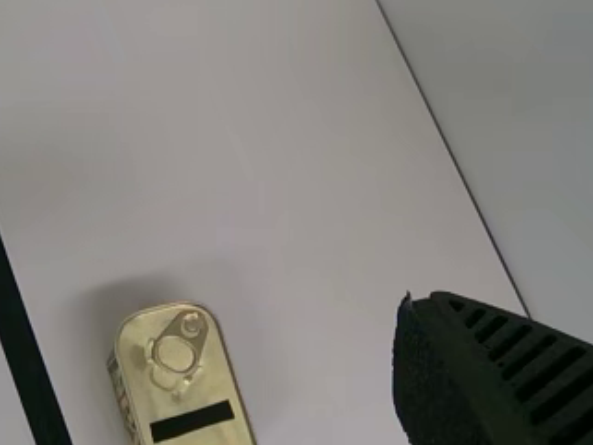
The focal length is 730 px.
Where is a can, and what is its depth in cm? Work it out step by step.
Pixel: (174, 384)
Opposite edges: (124, 424), (239, 389)
Size in the image = √((239 − 124)² + (424 − 389)²) = 120 px
True size ≈ 6.0 cm
Distance from the camera = focal length × true size ÷ size in the image = 730 × 6.0 ÷ 120 = 36.5 cm
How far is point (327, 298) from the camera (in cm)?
44.6
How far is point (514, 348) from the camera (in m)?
0.096
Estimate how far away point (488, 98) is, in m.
0.459
